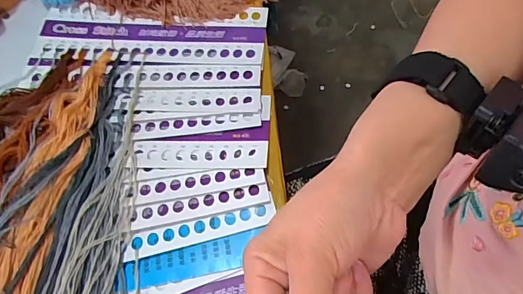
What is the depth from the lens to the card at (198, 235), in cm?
35.3
